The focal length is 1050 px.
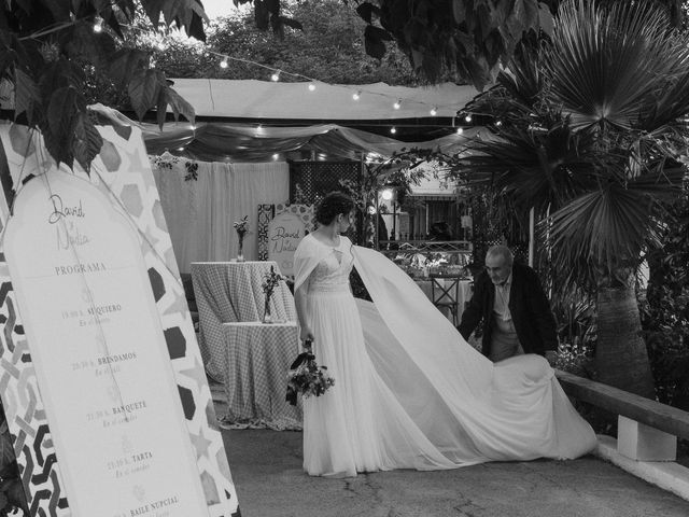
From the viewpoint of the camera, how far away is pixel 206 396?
3.38m

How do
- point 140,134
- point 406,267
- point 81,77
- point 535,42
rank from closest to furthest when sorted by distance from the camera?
point 81,77, point 140,134, point 535,42, point 406,267

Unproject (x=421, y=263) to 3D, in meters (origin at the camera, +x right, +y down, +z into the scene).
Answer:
(1.08, 0.07, 14.76)

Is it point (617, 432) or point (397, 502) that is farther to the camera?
point (617, 432)

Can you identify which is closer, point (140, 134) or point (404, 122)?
point (140, 134)

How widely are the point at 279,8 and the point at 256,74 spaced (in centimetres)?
2635

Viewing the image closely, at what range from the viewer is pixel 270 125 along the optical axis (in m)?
15.2

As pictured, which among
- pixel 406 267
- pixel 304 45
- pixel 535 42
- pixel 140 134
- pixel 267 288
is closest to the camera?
pixel 140 134

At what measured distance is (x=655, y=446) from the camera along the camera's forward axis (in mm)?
7438

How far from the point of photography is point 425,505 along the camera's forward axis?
261 inches

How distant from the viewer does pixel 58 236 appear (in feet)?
10.5

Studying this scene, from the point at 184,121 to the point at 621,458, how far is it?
777 centimetres

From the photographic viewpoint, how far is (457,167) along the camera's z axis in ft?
28.8

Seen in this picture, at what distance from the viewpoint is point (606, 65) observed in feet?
26.1

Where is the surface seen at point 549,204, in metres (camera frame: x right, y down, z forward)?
(1.65, -0.44, 8.49)

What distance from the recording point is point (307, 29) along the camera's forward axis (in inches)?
1284

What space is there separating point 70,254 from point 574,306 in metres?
7.48

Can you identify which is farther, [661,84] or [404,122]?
[404,122]

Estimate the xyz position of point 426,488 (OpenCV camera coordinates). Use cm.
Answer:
(55, 154, 705)

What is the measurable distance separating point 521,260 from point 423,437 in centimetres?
360

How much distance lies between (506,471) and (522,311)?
122 cm

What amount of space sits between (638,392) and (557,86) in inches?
99.1

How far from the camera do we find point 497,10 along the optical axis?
12.4 feet
